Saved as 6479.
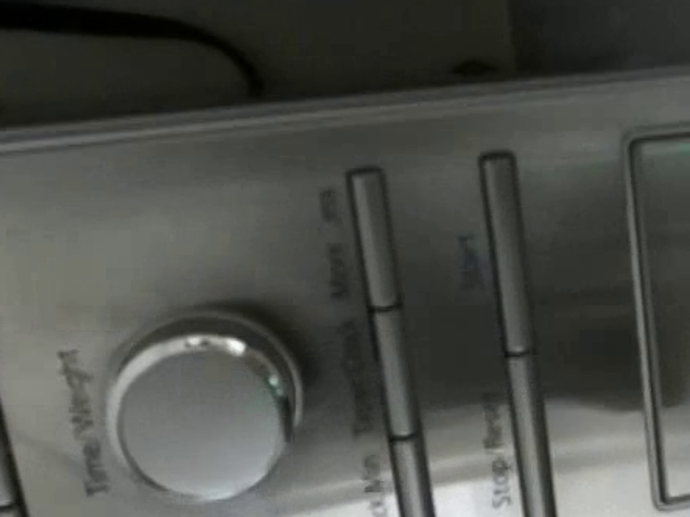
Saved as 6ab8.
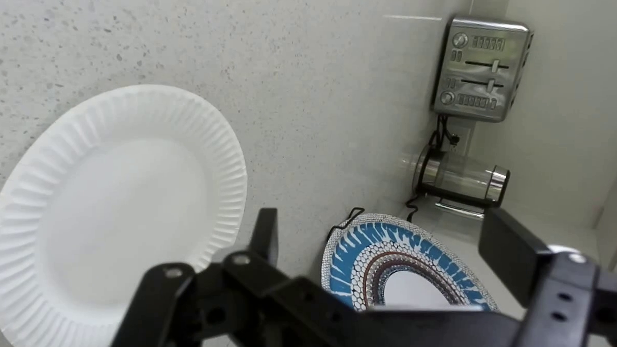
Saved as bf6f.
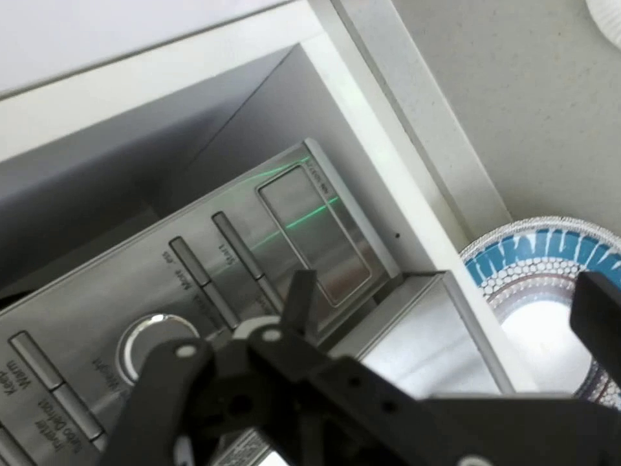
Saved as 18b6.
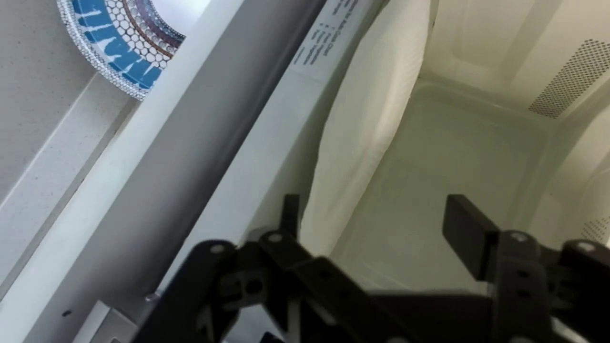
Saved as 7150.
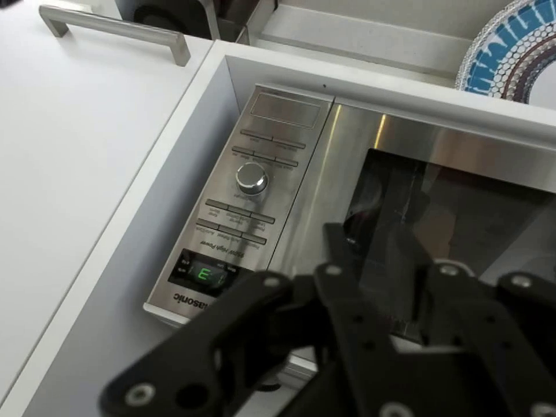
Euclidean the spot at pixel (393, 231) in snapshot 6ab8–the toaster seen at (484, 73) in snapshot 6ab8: 49.7 centimetres
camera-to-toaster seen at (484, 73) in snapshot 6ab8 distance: 96.3 centimetres
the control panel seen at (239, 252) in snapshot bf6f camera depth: 21.5 centimetres
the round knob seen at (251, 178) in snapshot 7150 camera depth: 39.0 centimetres
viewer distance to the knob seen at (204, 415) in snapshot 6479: 17.8 centimetres
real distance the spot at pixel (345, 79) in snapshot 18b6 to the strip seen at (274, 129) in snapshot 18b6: 5.3 centimetres
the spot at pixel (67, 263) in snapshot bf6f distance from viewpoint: 48.9 centimetres
